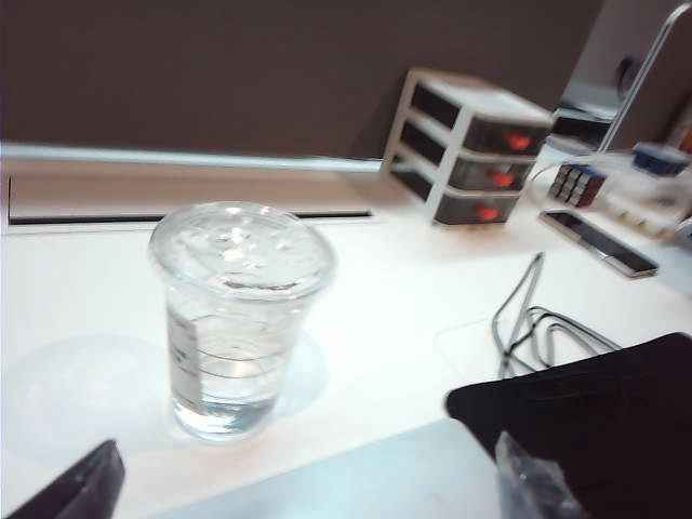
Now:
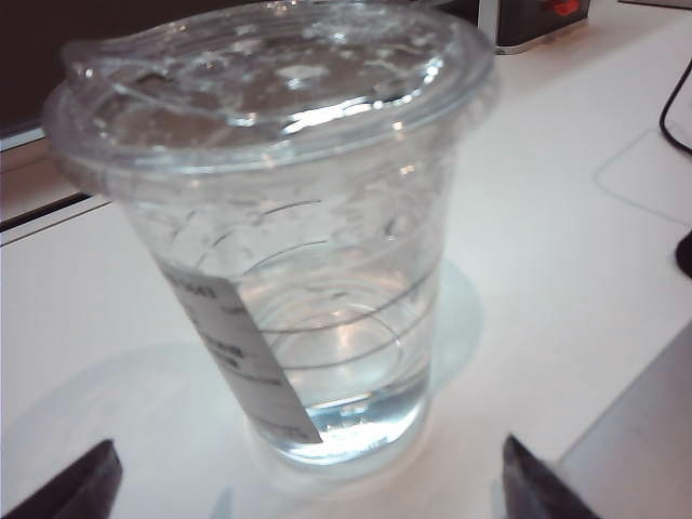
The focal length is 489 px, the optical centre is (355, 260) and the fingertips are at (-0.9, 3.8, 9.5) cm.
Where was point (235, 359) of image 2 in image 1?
[180, 358]
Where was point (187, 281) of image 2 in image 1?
[177, 319]
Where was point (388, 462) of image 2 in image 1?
[236, 441]
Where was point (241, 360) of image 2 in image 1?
[183, 359]
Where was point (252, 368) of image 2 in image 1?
[186, 365]
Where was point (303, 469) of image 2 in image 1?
[188, 430]
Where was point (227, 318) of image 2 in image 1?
[186, 339]
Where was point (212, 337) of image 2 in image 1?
[175, 345]
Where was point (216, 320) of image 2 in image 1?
[181, 339]
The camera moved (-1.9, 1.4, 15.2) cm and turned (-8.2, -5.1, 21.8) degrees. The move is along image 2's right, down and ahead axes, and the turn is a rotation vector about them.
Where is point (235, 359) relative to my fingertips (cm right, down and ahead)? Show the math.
Match in image 1: (180, 358)
Lens distortion: small, but the point shifts too little to triangulate reliably
Depth by eye ~ 11.4 cm
Right of the camera = (x - centre x) * depth / focal length = (235 - 355) * 11.4 / 489 = -2.8 cm
Down from the camera = (y - centre y) * depth / focal length = (359 - 260) * 11.4 / 489 = 2.3 cm
From the fingertips = (right, down, depth) - fingertips = (-2.8, 2.3, 11.4) - (-0.9, 3.8, 9.5) = (-1.9, -1.5, 1.9) cm
If I closed now, would that point be between the fingertips? no
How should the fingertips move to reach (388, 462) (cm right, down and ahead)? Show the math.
Match in image 1: (236, 441)
Lens distortion: small
With the camera's turn undone = (236, 441) rotated by (8.2, 5.1, -21.8) degrees = (343, 386)
Parallax in y = 386 - 462 = -76 px
Pixels from centre = 386 - 260 = 126 px
Depth = (focal length * move down - pixels from centre * move ahead) / parallax = (489 * 1.4 - 126 * 15.2) / (-76) = (684.6 - 1915.2) / (-76) = -1230.6 / (-76) = 16.2 cm
Right of the camera = (x - centre x) * depth / focal length = (388 - 355) * 16.2 / 489 = 1.1 cm
Down from the camera = (y - centre y) * depth / focal length = (462 - 260) * 16.2 / 489 = 6.7 cm
From the fingertips = (right, down, depth) - fingertips = (1.1, 6.7, 16.2) - (-0.9, 3.8, 9.5) = (2.0, 2.9, 6.7) cm
If I closed now, would that point be between the fingertips? no
